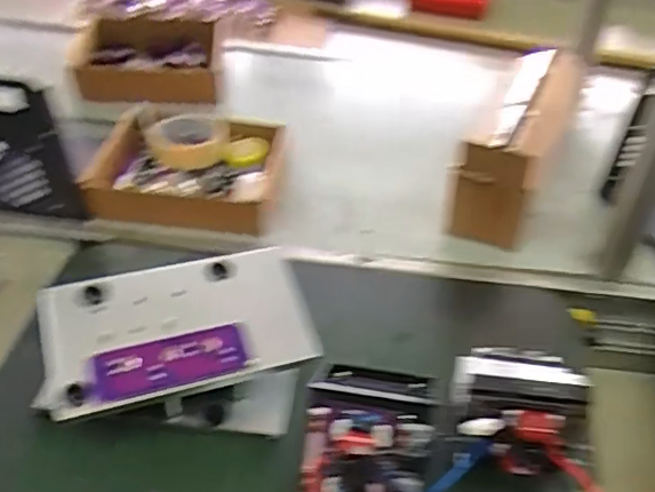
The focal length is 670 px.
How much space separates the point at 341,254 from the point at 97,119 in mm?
478

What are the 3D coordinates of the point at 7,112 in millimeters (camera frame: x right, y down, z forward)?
(-347, -142, 807)

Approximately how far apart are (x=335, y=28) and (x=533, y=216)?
0.84 meters

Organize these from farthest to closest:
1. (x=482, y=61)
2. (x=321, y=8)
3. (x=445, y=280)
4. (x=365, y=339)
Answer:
(x=321, y=8) > (x=482, y=61) > (x=445, y=280) > (x=365, y=339)

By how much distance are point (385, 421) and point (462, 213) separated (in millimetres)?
377

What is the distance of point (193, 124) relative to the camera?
956 millimetres

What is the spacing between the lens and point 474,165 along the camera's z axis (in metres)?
0.78

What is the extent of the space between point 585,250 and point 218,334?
1.521ft

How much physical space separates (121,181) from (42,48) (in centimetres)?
49.6

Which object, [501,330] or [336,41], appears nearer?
[501,330]

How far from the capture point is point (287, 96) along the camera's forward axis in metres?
1.27

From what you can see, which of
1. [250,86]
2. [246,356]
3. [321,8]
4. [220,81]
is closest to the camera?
[246,356]

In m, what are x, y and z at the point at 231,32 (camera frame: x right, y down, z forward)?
(-0.169, -0.386, 1.309)

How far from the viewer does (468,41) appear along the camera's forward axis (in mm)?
1510

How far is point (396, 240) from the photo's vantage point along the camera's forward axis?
85.3 cm

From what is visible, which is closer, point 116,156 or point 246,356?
point 246,356

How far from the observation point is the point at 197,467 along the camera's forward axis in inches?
23.78

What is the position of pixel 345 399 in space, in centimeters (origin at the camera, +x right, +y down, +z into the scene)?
(1.6, 12.9, 55.0)

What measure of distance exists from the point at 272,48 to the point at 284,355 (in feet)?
2.60

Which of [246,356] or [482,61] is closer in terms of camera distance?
[246,356]

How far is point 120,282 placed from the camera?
692 millimetres

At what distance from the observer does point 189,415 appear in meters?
0.64

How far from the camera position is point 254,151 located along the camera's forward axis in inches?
37.84
